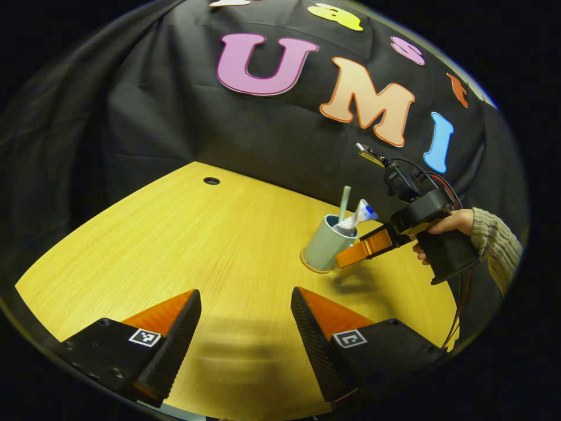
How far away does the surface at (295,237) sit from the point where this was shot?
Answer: 445 millimetres
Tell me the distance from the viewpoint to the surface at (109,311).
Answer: 129 millimetres
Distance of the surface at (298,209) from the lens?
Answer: 561 millimetres
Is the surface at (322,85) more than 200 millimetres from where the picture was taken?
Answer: yep
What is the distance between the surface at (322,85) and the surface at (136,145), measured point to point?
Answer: 645 millimetres
